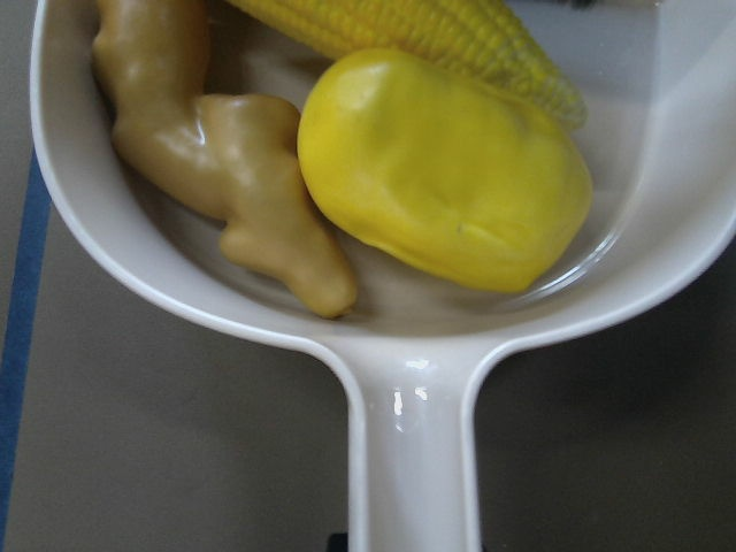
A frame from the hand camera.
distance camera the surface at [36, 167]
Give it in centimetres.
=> Approximately 20.4 centimeters.
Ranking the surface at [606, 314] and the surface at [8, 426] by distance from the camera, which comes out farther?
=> That would be the surface at [8, 426].
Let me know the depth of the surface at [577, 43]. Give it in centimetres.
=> Looks like 20.7 centimeters.
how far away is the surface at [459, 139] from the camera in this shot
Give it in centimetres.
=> 15.3 centimeters or so.
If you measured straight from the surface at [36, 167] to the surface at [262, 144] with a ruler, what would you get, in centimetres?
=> About 10.3 centimeters.
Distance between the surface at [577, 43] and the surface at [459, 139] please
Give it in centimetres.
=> The distance is about 9.3 centimeters.
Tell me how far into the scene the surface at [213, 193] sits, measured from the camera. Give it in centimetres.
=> That's 16.8 centimeters.
